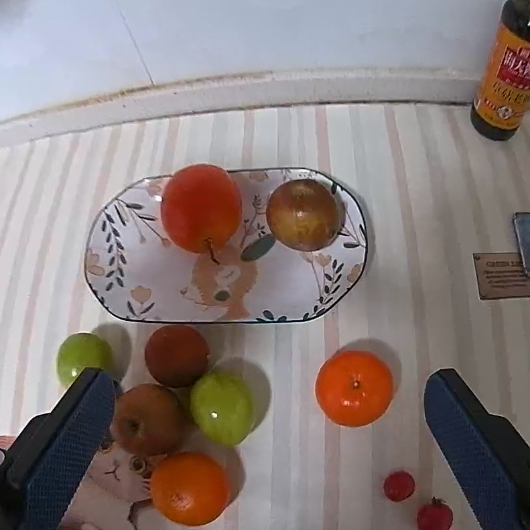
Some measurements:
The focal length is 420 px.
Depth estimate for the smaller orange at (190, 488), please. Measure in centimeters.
Close to 27.5 centimeters.

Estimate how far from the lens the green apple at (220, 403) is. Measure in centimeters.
30.2 centimeters, roughly.

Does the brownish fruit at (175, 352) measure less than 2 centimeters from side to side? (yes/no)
No

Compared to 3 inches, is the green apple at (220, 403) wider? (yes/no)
No

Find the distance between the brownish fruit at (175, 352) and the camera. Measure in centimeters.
Maybe 32.1 centimeters.

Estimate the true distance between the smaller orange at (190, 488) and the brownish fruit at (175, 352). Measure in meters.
Around 0.110 meters, point to point.

